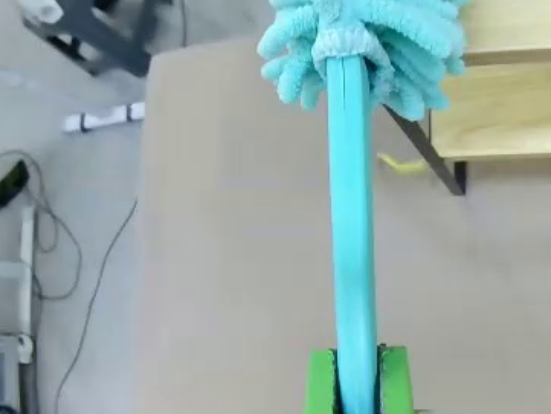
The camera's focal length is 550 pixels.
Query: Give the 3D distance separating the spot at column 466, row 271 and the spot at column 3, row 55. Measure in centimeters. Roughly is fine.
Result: 246 centimeters or so.
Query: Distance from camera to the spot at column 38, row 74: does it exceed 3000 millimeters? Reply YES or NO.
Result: NO
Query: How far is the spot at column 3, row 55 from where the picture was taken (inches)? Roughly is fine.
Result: 92 inches from the camera.
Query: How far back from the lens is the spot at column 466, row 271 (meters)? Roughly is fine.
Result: Roughly 0.52 meters.
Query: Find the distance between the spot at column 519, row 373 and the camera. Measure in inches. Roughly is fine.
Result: Close to 19 inches.
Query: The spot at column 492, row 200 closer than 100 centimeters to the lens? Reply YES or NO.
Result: YES
